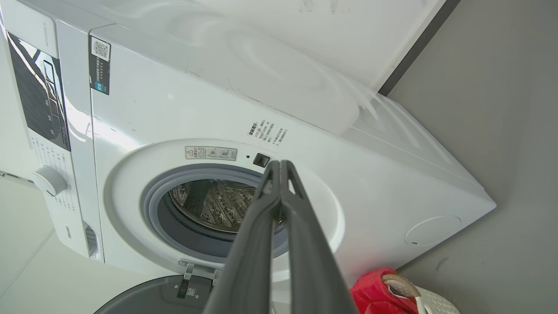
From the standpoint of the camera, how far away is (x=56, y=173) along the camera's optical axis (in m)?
0.358

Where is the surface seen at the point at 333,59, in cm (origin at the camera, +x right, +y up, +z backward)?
(21.3, 36.2, -81.5)

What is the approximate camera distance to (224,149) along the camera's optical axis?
33.6cm

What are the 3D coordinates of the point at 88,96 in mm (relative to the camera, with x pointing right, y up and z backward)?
(-241, 75, -265)

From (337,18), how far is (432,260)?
2.547 feet

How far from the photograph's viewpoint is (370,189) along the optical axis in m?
0.360

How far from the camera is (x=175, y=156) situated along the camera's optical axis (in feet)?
1.127

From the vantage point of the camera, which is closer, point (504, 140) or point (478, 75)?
point (504, 140)

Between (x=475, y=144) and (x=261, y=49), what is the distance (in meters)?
0.561

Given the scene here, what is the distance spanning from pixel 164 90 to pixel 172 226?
1.230 ft

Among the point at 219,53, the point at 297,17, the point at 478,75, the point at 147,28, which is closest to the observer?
the point at 147,28

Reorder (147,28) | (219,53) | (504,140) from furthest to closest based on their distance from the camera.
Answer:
1. (504,140)
2. (219,53)
3. (147,28)

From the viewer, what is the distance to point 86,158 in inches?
12.96

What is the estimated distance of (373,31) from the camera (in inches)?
29.32

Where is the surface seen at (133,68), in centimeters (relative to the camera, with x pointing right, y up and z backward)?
(-16.6, 10.0, -24.3)

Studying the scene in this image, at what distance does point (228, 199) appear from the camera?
84.6cm

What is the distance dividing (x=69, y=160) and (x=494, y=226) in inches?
31.12

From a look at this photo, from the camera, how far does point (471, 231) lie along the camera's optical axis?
1.464 feet

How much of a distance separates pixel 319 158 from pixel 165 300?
511 mm

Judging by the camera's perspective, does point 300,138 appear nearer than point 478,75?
Yes

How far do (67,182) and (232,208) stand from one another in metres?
0.518

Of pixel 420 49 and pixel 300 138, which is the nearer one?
pixel 300 138

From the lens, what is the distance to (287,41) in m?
0.778
